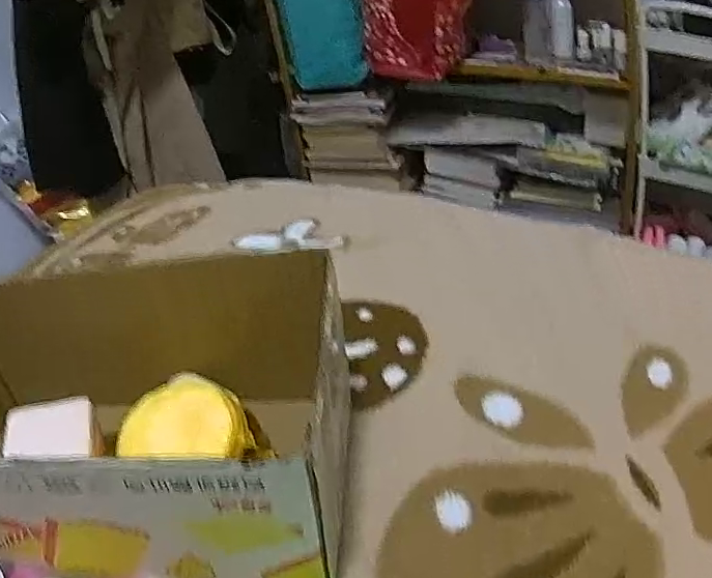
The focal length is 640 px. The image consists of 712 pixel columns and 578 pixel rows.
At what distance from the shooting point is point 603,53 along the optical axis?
109.2 centimetres

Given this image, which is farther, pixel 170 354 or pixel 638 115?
pixel 638 115

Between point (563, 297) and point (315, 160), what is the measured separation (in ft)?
2.99

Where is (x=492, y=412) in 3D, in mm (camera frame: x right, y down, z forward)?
(85, 72, 380)

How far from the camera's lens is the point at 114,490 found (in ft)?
0.76

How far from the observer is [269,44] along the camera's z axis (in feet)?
4.36

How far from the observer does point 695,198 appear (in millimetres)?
1215

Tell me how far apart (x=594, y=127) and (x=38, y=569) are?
3.893 feet

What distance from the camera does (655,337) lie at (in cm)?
43.6

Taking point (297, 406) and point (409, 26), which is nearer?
point (297, 406)

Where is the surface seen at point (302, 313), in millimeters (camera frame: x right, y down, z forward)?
(-30, 14, 355)

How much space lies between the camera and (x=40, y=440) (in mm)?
309

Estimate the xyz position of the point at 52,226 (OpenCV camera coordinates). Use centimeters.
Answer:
(-65.8, -15.8, 130.2)

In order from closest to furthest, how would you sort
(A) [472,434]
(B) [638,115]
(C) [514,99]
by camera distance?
(A) [472,434] → (B) [638,115] → (C) [514,99]

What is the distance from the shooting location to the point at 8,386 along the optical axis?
1.296 feet

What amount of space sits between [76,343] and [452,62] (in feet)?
3.06

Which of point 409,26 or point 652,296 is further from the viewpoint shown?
point 409,26

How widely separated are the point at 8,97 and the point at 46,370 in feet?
3.87

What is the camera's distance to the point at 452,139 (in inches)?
48.71

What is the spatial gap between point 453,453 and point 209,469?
17.4 centimetres

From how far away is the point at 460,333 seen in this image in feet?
1.47

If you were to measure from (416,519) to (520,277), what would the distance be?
25.3 centimetres

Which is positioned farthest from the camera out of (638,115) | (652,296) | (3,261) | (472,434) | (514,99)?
(3,261)
